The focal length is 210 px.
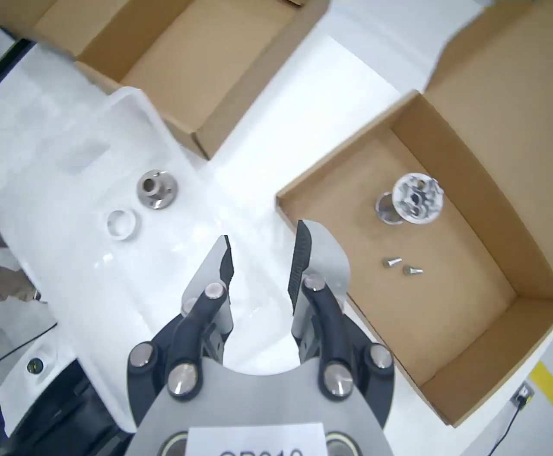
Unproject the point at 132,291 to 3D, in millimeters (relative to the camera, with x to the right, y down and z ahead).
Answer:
(-201, 97, 289)

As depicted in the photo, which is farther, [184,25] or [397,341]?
[184,25]

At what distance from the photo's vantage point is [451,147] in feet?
0.76

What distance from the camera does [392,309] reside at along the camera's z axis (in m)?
0.27

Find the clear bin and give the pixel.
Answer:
(169, 143)

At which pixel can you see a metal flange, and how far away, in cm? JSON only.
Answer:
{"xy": [157, 188], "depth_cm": 28.0}

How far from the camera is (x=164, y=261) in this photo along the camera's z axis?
292 millimetres

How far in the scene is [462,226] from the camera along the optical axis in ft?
0.91

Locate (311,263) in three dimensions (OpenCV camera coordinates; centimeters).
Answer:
(1.8, 1.9, 9.6)

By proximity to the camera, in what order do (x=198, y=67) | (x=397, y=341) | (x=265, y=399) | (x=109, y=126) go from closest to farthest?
(x=265, y=399), (x=109, y=126), (x=397, y=341), (x=198, y=67)

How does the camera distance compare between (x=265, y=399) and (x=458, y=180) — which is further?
(x=458, y=180)

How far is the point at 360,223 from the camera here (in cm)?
29.1

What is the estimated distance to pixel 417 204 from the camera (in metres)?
0.23

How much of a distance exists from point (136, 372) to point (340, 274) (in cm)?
8.3

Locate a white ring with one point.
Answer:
[122, 223]

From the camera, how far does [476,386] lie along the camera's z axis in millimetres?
213

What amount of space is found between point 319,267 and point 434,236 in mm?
277

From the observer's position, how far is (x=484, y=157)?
21.7cm

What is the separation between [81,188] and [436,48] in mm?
1397

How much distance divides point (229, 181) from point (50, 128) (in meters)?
0.33
